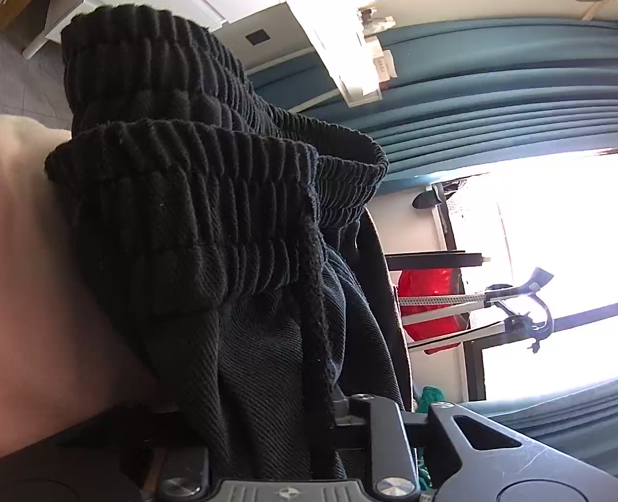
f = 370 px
[request] camera to the surface at (404, 81) distance pls
Answer in cm. No need to be exact. Tell me briefly.
[reply] The surface at (404, 81) appears at a camera distance of 156 cm.
[request] I'd like to know the distance between the surface at (448, 69) and the surface at (541, 68). Answer in cm. No need to be exact. Tell me briefly.
[reply] Straight-line distance, the surface at (448, 69) to the surface at (541, 68): 48 cm.
[request] Say the depth of the surface at (573, 195). Answer in cm. No need to be exact. Tell me briefly.
[reply] Measured from the camera, the surface at (573, 195) is 154 cm away.
